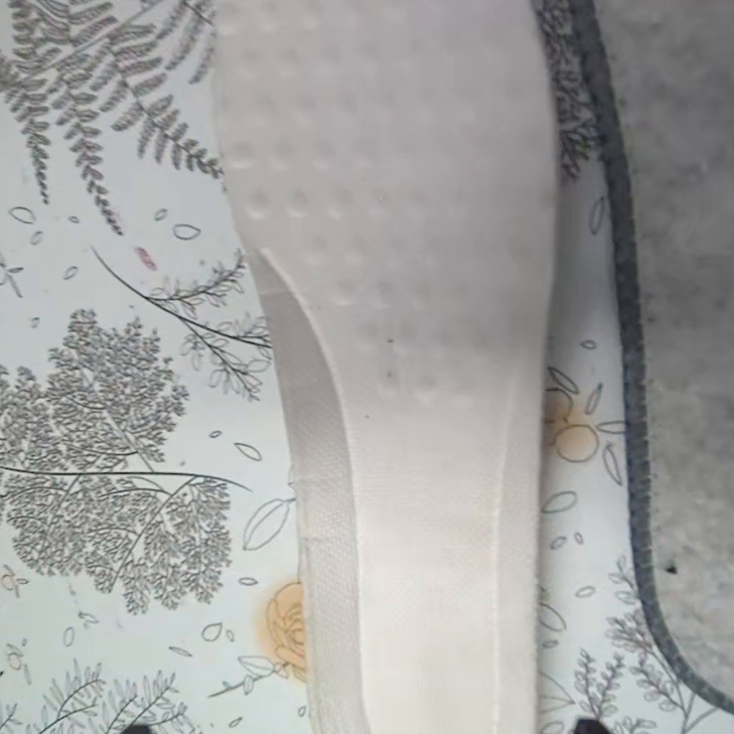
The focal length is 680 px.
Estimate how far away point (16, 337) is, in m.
0.216
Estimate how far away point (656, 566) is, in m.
0.155
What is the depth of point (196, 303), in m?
0.190
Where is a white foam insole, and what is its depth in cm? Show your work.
Pixel: (383, 184)
Opposite edges: (270, 333), (552, 288)
Apparent size = √((552 − 270)² + (333 − 288)²) = 286 px
Real size ≈ 7.3 cm
Distance = focal length × real size / apparent size = 680 × 7.3 / 286 = 17.4 cm
